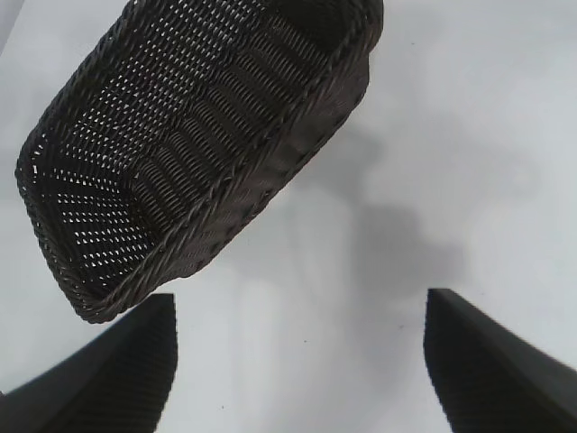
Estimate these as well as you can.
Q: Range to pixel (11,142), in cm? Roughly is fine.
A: Approximately 58 cm.
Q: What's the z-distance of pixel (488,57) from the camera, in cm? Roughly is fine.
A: Approximately 35 cm.
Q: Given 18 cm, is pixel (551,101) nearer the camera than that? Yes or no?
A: No.
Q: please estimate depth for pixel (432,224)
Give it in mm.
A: Approximately 326 mm.
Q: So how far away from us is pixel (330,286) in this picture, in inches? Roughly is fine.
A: Approximately 14 in.
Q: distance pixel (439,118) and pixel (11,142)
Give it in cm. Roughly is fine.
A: Approximately 51 cm.
